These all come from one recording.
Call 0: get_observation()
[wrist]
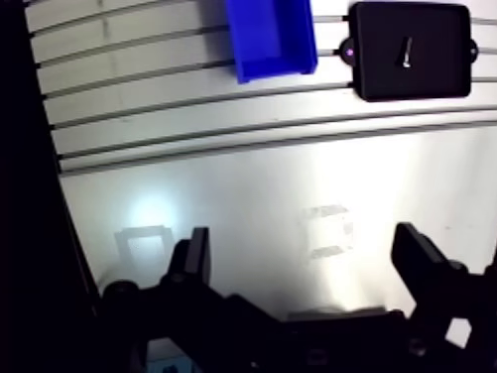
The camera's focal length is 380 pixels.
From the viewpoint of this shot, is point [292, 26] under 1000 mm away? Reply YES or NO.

YES.

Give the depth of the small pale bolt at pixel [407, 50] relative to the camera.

507 mm.

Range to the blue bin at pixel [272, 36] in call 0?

501 mm.

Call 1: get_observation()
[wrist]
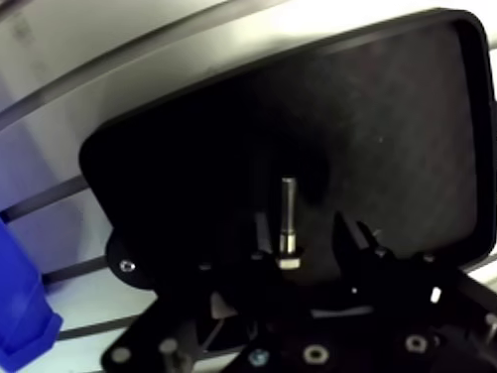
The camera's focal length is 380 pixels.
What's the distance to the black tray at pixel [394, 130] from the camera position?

178 mm.

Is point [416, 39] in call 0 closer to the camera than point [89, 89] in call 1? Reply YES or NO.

NO.

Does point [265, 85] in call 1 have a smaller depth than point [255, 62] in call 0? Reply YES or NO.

YES.

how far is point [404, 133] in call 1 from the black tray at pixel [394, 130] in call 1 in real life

6 mm.

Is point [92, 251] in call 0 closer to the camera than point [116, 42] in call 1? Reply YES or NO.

NO.

